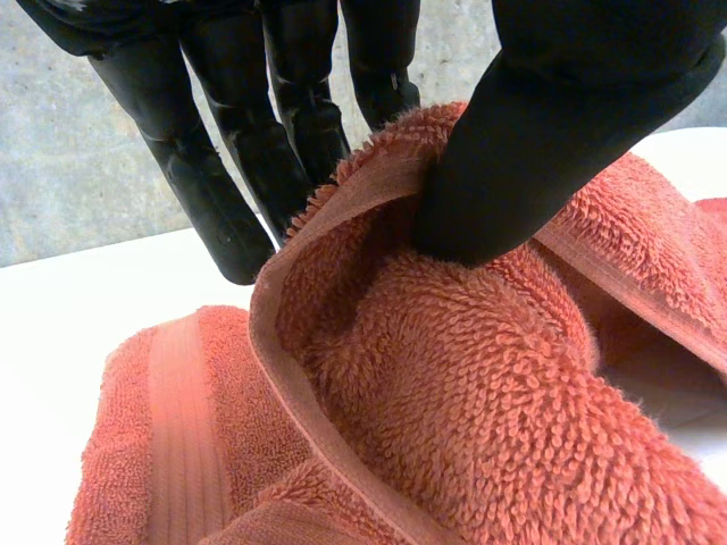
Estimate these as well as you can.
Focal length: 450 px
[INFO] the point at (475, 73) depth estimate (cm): 67
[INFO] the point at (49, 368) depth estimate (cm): 34
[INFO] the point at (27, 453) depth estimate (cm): 28
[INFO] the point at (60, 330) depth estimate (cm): 39
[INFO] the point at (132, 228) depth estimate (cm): 60
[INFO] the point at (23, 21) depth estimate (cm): 49
